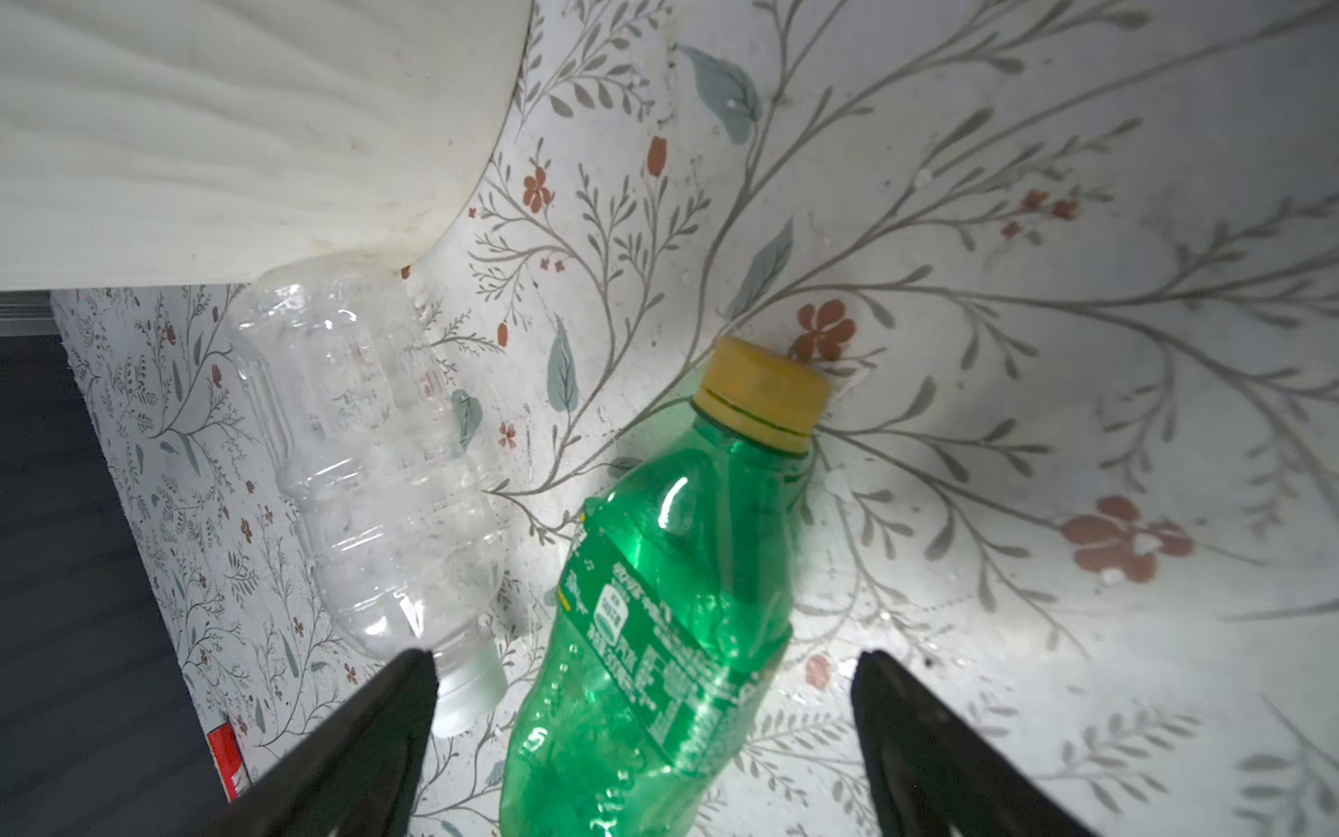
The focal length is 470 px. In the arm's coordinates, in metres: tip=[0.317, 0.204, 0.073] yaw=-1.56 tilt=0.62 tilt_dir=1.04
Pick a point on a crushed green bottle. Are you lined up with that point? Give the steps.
Crushed green bottle: at (671, 629)
Where the gripper would land if it went straight down: (684, 624)
Offset right in the picture ~ -0.003 m
Offset up in the picture ~ -0.002 m
Picture right, in the arm's axes = (cos(yaw), sin(yaw)) = (cos(-1.56), sin(-1.56)) = (0.011, -1.000)
Picture up, in the arm's axes = (-sin(yaw), cos(yaw)) = (1.000, 0.011)
Move = offset right * picture right + offset up * picture up = -0.003 * (0.011, -1.000) + (-0.002) * (1.000, 0.011) = (-0.002, 0.003) m
New position = tip + move = (0.317, 0.204) + (-0.002, 0.003) = (0.315, 0.207) m
Length of the move = sqrt((-0.002)**2 + 0.003**2) = 0.004 m
Lined up (within 0.02 m)? 0.004 < 0.02, so yes
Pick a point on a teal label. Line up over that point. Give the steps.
Teal label: at (694, 702)
Where the gripper would land if it went straight down: (684, 624)
Offset right in the picture ~ 0.005 m
Offset up in the picture ~ -0.015 m
Picture right, in the arm's axes = (cos(yaw), sin(yaw)) = (cos(-1.56), sin(-1.56)) = (0.011, -1.000)
Picture up, in the arm's axes = (-sin(yaw), cos(yaw)) = (1.000, 0.011)
Move = offset right * picture right + offset up * picture up = 0.005 * (0.011, -1.000) + (-0.015) * (1.000, 0.011) = (-0.015, -0.005) m
New position = tip + move = (0.317, 0.204) + (-0.015, -0.005) = (0.302, 0.199) m
Length of the move = sqrt((-0.015)**2 + (-0.005)**2) = 0.016 m
Lined up before moving (within 0.02 m)? 0.016 < 0.02, so yes
